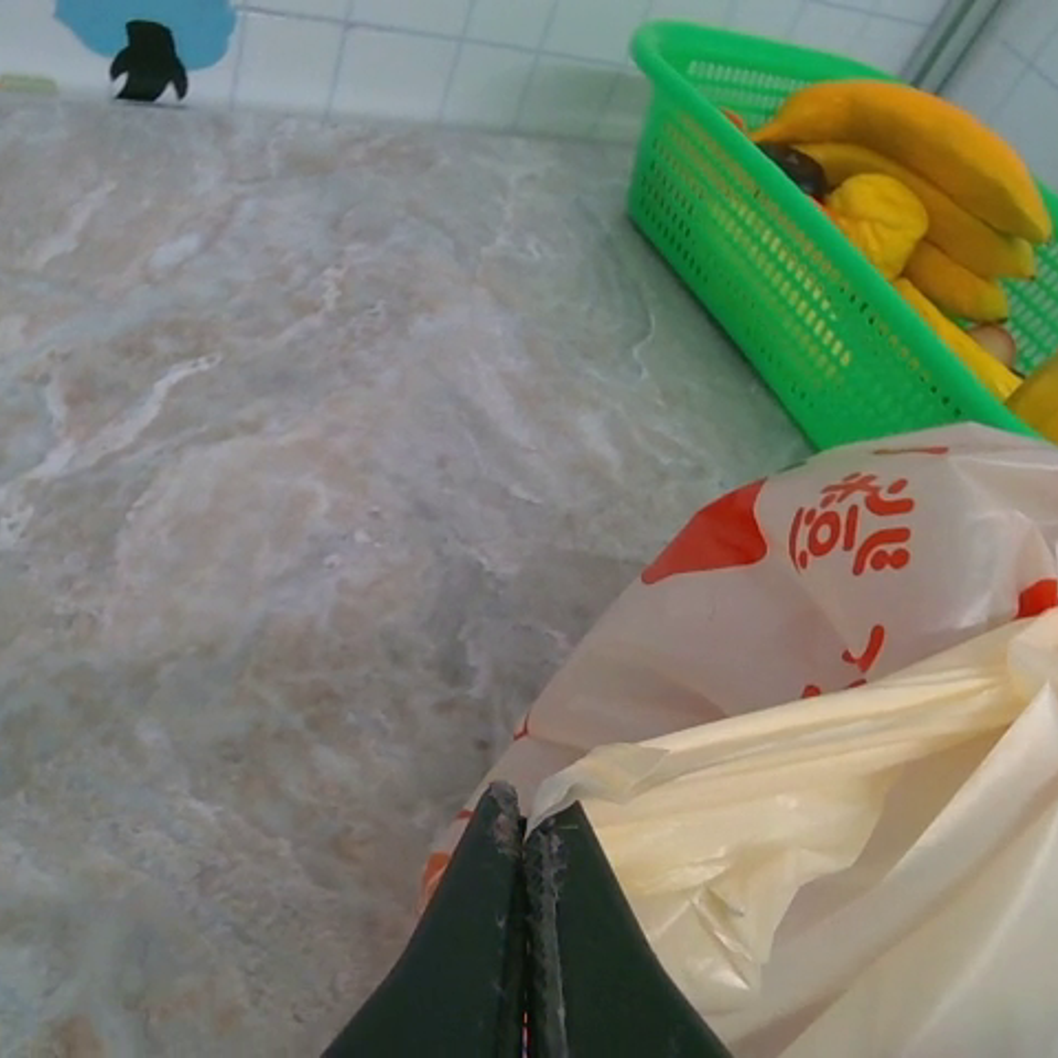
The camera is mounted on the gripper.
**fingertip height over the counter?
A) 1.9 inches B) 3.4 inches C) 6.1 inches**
C)

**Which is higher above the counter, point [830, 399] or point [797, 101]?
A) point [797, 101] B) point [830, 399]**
A)

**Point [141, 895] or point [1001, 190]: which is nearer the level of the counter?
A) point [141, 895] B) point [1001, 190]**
A)

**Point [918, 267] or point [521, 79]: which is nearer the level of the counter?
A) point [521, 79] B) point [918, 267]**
A)

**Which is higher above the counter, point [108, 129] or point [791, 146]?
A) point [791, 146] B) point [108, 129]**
A)

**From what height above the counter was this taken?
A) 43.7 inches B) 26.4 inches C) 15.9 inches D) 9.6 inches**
D)

